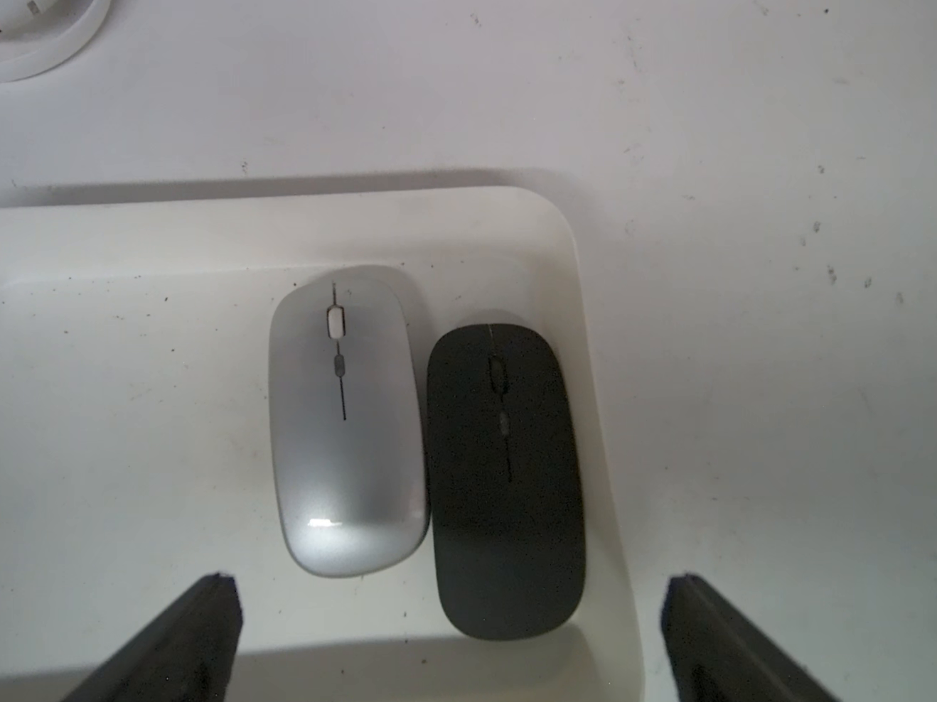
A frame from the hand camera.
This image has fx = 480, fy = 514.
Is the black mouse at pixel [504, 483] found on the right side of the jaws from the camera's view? yes
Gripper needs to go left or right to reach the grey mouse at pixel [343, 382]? left
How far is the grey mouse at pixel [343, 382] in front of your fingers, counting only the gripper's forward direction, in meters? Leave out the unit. 0.093
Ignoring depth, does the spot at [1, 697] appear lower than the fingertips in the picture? yes
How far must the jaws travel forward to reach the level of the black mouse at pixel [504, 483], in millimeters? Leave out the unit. 73
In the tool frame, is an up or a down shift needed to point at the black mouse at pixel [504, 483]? down
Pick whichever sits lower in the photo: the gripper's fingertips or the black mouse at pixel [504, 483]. the gripper's fingertips
